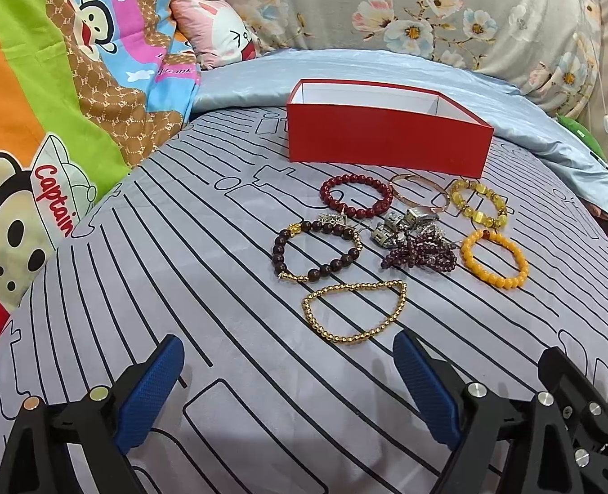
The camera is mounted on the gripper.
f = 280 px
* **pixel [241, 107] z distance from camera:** 471 mm
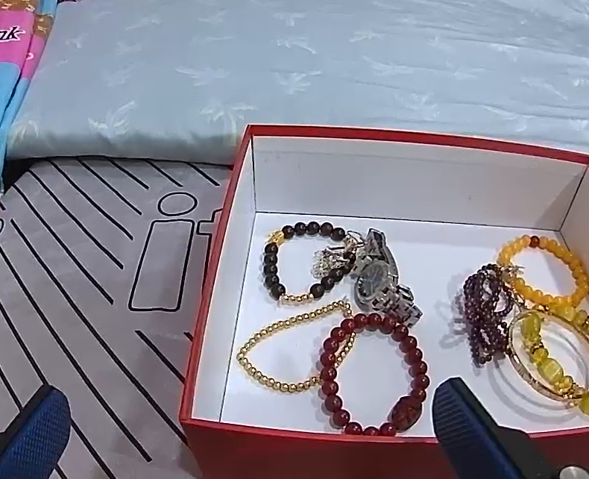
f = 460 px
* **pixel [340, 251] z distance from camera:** 270 mm
